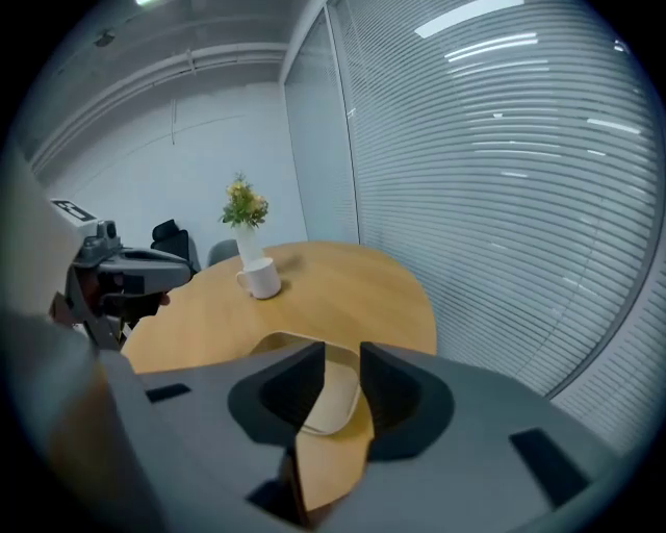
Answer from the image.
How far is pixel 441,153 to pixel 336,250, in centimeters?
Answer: 54.2 cm
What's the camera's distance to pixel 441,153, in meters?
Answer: 0.368 m
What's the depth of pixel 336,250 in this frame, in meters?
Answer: 0.704 m
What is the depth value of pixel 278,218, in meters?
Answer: 1.706 m
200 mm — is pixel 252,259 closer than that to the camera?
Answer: no
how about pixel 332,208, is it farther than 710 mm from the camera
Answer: yes
